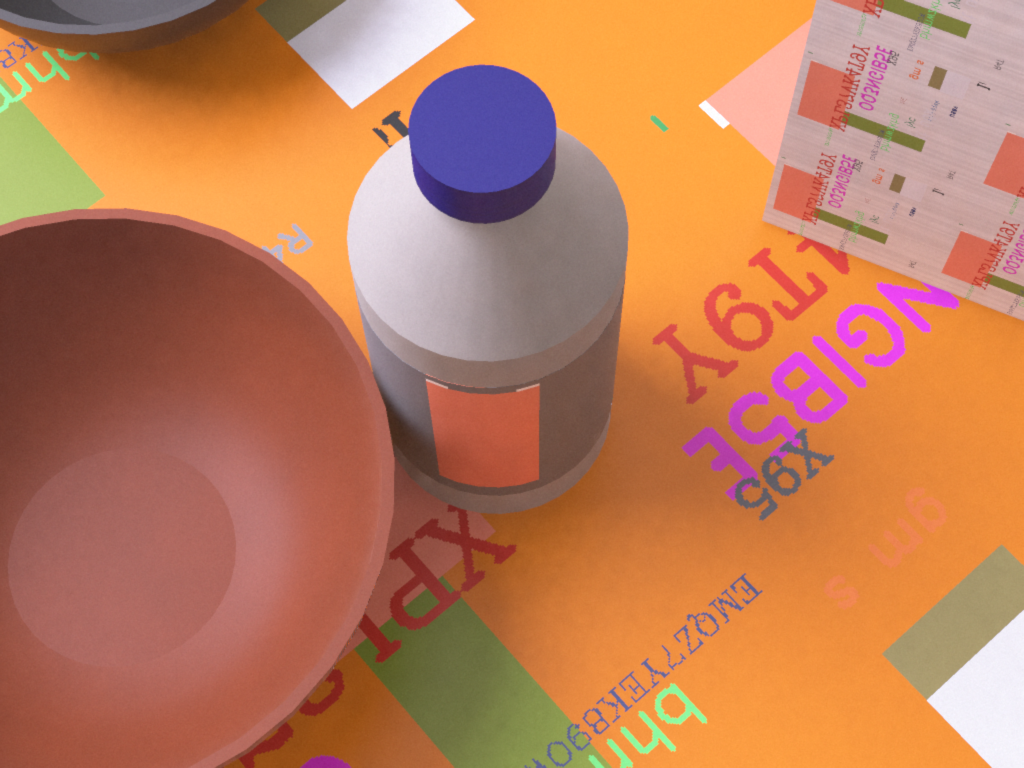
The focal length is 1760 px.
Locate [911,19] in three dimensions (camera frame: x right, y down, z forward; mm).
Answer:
(92, -84, 404)

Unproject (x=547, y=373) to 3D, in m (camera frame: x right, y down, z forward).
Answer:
(0.008, -0.002, 0.398)

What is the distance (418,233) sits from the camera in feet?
1.22

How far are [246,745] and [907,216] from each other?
0.22 m

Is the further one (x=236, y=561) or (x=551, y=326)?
(x=236, y=561)

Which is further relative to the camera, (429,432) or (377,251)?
(429,432)

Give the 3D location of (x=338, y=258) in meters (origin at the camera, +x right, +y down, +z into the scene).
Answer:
(-0.050, -0.036, 0.510)

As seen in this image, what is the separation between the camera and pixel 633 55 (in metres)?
0.54

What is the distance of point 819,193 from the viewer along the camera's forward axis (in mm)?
486

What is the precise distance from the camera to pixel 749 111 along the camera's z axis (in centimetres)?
52.7

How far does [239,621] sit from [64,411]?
78 mm

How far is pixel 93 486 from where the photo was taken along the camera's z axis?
47.9 cm

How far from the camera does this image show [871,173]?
466 millimetres

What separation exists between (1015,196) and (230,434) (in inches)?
8.53

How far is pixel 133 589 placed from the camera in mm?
467

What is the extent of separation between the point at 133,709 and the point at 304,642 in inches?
1.95

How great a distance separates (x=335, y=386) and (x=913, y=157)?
0.524 feet

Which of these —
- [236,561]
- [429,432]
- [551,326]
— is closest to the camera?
[551,326]

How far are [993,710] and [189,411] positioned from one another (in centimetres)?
22.9

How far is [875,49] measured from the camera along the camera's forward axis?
419 millimetres

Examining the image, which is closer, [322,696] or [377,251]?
[377,251]

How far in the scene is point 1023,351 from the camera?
1.626 ft

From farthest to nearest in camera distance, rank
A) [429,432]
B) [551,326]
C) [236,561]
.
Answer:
[236,561] → [429,432] → [551,326]
